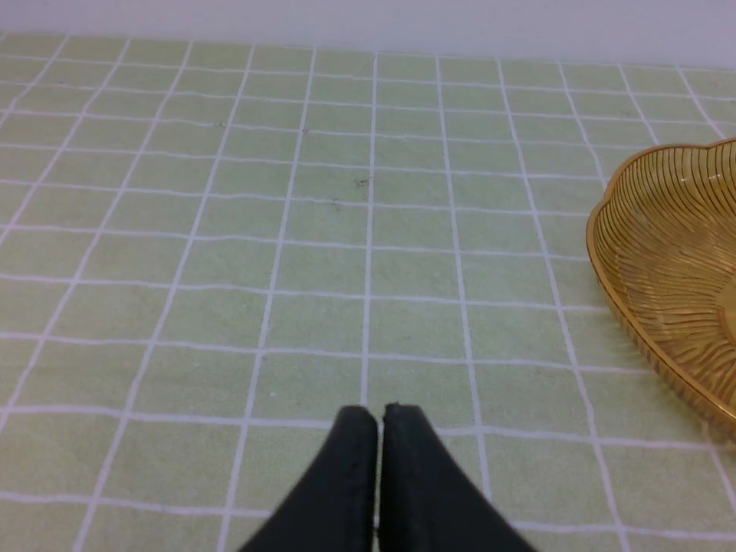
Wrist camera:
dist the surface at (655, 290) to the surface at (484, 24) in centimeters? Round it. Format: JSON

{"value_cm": 31}

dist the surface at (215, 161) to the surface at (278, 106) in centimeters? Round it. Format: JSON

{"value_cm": 9}

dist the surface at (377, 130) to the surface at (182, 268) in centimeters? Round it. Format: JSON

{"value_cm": 19}

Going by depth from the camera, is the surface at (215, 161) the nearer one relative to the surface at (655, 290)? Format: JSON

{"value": false}

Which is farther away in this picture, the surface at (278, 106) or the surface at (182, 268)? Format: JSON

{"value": "surface at (278, 106)"}

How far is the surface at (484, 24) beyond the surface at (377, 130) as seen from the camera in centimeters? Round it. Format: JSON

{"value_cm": 8}

